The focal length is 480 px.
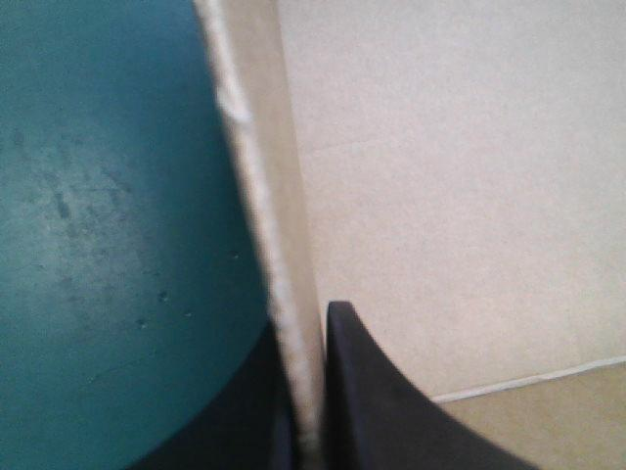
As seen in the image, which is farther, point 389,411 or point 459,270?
point 459,270

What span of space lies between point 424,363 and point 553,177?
0.086 metres

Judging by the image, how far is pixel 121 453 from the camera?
7.69 inches

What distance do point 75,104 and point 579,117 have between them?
17.5 cm

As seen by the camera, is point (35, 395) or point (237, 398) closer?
point (237, 398)

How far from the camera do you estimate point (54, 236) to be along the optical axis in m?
0.171

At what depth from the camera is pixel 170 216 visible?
0.171 meters

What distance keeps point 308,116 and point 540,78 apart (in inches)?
3.29

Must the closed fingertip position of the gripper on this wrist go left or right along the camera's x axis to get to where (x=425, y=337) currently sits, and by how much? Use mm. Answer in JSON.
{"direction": "right", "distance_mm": 44}

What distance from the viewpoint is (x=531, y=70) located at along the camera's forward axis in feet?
0.565

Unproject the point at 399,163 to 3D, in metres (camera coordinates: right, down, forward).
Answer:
(0.033, -0.017, 0.175)

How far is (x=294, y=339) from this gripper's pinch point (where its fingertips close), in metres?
0.027

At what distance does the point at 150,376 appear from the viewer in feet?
0.615

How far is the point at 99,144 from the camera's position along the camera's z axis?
16.3 cm

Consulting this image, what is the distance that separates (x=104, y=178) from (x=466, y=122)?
0.128 metres

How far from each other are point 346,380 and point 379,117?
0.110 metres

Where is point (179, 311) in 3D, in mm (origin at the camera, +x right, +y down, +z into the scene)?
(-48, 38, 181)

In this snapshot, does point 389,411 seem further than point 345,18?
No

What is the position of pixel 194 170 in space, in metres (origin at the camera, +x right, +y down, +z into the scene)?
(-0.040, -0.014, 0.168)

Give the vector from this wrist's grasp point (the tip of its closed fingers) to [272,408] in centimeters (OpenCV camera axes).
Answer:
(-0.7, -0.2, -4.7)

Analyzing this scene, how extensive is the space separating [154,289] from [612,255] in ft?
0.579

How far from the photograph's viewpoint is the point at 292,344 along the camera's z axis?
0.304ft

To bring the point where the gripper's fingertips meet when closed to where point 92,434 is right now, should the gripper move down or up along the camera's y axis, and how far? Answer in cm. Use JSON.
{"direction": "down", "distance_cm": 5.6}

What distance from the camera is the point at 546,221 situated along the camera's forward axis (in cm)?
18.6

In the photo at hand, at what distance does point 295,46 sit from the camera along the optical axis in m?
0.163
